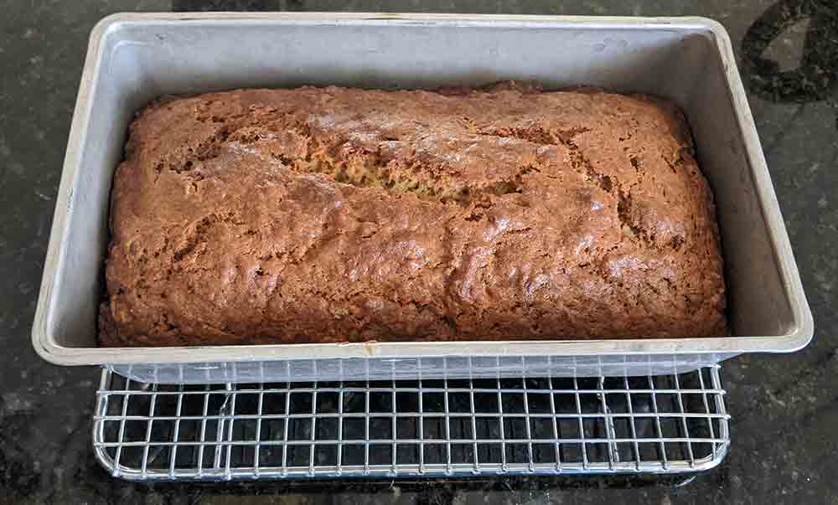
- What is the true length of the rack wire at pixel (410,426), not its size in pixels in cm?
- 23.0 centimeters
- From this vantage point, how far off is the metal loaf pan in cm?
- 40.3 centimeters
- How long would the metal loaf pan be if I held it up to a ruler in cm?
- 26.7 centimeters
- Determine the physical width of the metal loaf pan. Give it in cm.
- 13.6 centimeters
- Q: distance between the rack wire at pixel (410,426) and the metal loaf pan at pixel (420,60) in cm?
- 14.6 centimeters
